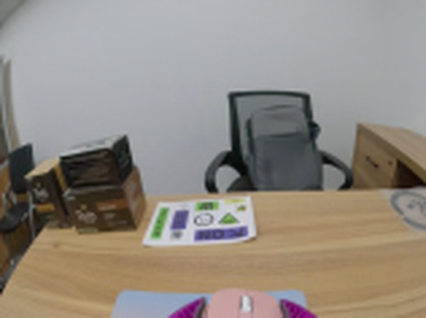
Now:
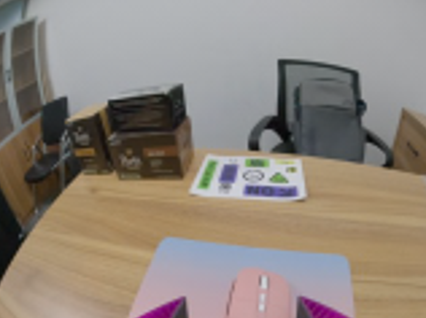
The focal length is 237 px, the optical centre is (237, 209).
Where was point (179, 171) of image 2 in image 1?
[132, 222]
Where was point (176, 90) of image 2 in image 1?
[120, 142]
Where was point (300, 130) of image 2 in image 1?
[255, 163]
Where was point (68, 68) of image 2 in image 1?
[31, 114]
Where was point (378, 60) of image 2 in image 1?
[330, 78]
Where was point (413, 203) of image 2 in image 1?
[372, 221]
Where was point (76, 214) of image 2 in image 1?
[43, 270]
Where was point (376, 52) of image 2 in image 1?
[326, 70]
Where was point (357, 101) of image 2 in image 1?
[309, 124]
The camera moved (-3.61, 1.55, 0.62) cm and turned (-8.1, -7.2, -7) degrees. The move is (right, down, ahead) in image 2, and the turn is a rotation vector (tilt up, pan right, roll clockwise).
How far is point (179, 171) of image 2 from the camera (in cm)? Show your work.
Match in image 1: (132, 222)
Lens distortion: too large to triangulate
Depth ≈ 44.1 cm
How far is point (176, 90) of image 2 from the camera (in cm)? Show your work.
Match in image 1: (120, 142)
Lens distortion: too large to triangulate
Depth ≈ 37.7 cm
